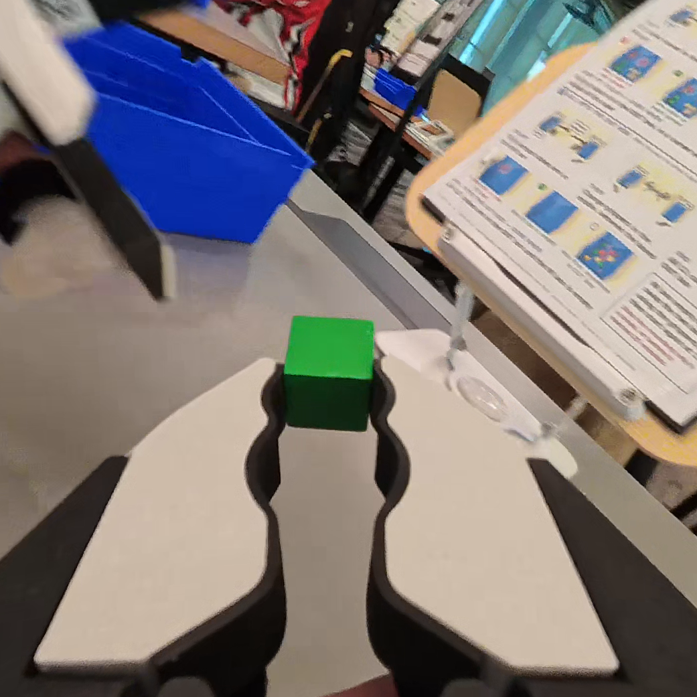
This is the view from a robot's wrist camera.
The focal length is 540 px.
Hey, which is nearer the camera, the blue box located at (189,159) or the green cube located at (329,381)?
the green cube
Hey, which is nearer the camera, the point at (197,640) or the point at (19,140)?
the point at (197,640)
Hey, which is nearer the camera, the point at (670,558) or the point at (16,171)?
the point at (16,171)
Hey, which is nearer the camera, the point at (268,427) or the point at (412,249)?
the point at (268,427)
